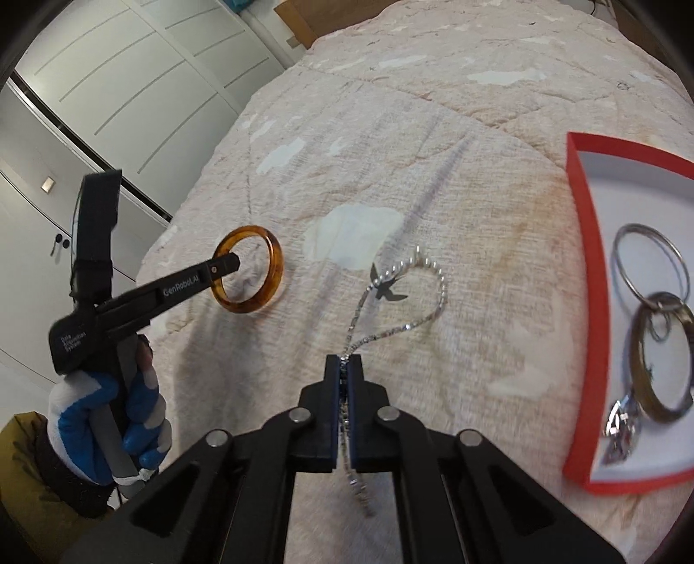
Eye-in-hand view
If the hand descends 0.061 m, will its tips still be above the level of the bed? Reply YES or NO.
NO
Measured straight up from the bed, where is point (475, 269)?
0.000 m
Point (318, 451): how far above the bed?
0.076 m
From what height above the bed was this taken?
0.144 m
